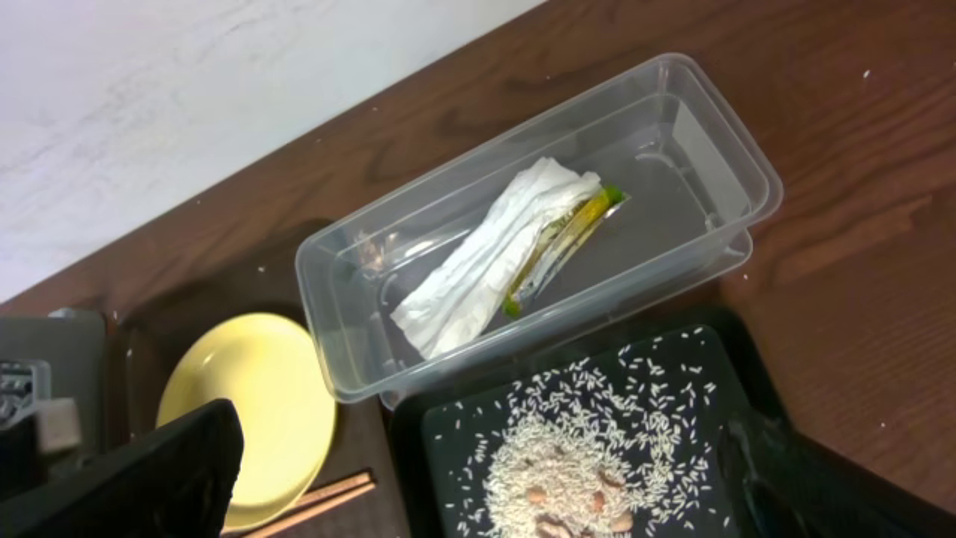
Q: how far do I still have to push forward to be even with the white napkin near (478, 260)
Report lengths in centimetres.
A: ~30.6 cm
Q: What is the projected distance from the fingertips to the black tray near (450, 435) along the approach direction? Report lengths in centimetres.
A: ~23.4 cm
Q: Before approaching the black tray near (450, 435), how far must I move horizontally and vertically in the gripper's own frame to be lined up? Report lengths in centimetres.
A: 2.1 cm left / 22.1 cm down
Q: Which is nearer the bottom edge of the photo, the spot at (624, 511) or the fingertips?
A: the spot at (624, 511)
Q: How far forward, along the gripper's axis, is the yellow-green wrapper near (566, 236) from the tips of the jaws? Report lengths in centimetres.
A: ~29.2 cm
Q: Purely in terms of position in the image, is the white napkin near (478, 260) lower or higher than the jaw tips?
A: higher
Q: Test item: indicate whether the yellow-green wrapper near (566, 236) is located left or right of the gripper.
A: right
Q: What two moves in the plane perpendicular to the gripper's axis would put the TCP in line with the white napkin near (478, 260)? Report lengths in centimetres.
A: 0.2 cm right / 9.5 cm down
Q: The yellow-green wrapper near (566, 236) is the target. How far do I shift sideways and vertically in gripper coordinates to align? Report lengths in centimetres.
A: 7.2 cm right / 6.8 cm down
